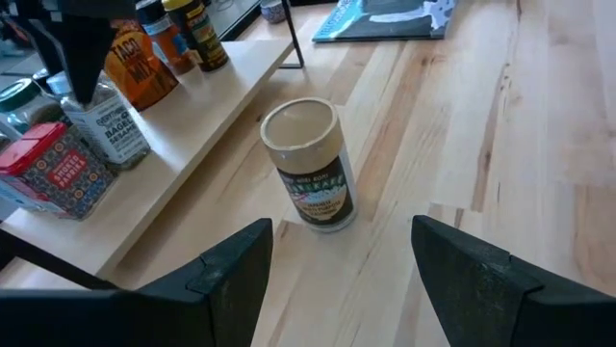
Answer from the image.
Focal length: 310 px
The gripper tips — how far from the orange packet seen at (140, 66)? 436 millimeters
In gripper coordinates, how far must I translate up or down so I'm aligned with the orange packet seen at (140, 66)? 52 millimeters up
